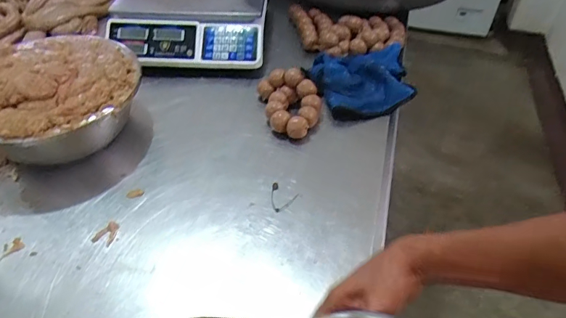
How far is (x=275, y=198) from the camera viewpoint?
2.035 ft

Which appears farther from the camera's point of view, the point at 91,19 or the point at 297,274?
the point at 91,19

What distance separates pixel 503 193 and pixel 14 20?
171.8 centimetres

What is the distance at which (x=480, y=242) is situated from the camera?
0.401 metres

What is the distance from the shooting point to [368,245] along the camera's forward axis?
561 millimetres

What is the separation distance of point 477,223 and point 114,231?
1.480 meters

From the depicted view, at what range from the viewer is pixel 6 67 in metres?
0.595

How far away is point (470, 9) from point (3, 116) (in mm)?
2079

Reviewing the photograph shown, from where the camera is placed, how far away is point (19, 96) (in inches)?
22.43

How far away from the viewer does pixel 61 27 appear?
0.914 m

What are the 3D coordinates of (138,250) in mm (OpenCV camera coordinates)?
(-196, 125, 556)

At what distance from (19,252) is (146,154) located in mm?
231

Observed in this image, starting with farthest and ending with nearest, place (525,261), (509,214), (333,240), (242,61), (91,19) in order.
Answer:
1. (509,214)
2. (91,19)
3. (242,61)
4. (333,240)
5. (525,261)

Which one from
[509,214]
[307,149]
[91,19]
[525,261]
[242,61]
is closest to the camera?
[525,261]

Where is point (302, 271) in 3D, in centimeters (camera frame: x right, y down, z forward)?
(2.5, 14.7, 53.7)

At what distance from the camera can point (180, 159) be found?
27.14 inches

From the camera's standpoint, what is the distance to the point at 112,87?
24.58 inches

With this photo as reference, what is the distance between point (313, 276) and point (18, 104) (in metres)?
0.473

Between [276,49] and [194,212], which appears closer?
[194,212]

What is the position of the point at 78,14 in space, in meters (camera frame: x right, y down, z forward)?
(-0.472, -0.333, 0.940)

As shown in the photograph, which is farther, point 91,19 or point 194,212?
point 91,19

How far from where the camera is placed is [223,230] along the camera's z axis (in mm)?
578

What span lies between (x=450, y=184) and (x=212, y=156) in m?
1.310
